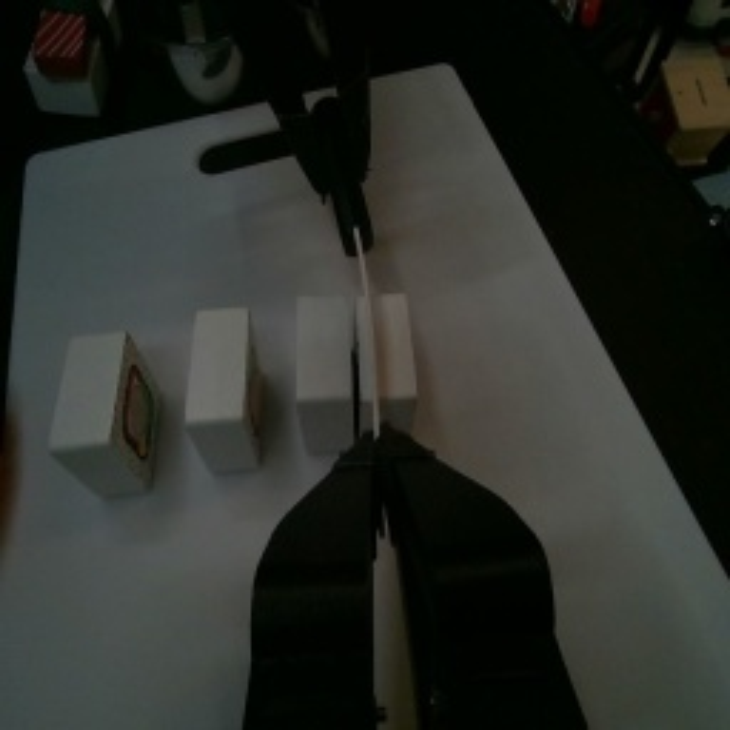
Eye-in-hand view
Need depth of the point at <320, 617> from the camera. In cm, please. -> Around 7.1cm.
